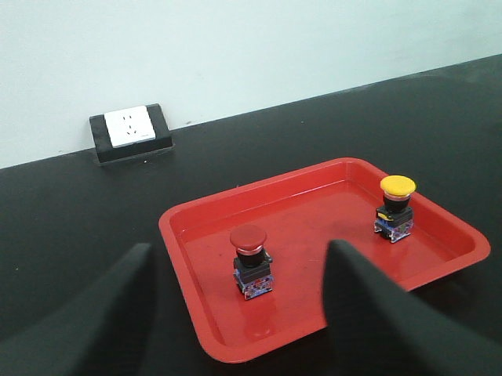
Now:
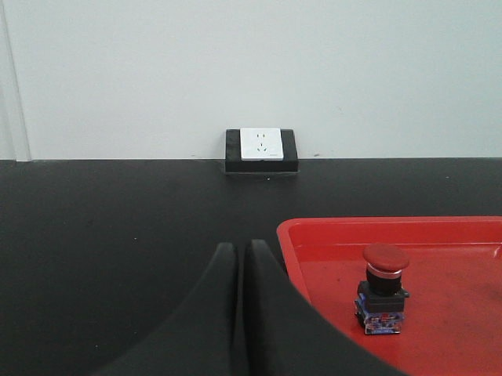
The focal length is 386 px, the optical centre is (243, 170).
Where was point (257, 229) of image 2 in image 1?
[142, 221]
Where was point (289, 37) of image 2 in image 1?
[129, 12]
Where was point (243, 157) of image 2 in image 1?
[114, 145]
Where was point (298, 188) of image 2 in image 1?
[175, 165]
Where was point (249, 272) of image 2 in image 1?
on the gripper
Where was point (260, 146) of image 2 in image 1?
[128, 129]
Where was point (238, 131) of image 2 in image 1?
[102, 117]
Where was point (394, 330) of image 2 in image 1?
[267, 289]
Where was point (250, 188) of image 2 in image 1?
[129, 176]
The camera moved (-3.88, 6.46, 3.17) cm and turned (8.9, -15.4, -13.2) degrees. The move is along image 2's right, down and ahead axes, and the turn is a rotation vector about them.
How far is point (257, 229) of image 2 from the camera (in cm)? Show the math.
Match in image 1: (142, 221)
Lens distortion: small
With the camera's turn undone = (142, 221) rotated by (-8.9, 15.4, 13.2) degrees = (230, 268)
Parallax in y = 268 - 229 = 39 px
Pixels from centre = 268 - 170 = 98 px
Depth = (focal length · move down - pixels from centre · move ahead) / parallax = (386 · 6.46 - 98 · 3.17) / 39 = (2493.56 - 310.66) / 39 = 2182.9 / 39 = 56.0 cm
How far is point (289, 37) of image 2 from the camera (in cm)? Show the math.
Match in image 1: (129, 12)
Lens distortion: small
With the camera's turn undone = (129, 12) rotated by (-8.9, 15.4, 13.2) degrees = (267, 73)
Parallax in y = 73 - 37 = 36 px
Pixels from centre = 73 - 170 = -97 px
Depth = (focal length · move down - pixels from centre · move ahead) / parallax = (386 · 6.46 - (-97) · 3.17) / 36 = (2493.56 - (-307.49)) / 36 = 2801.05 / 36 = 77.8 cm
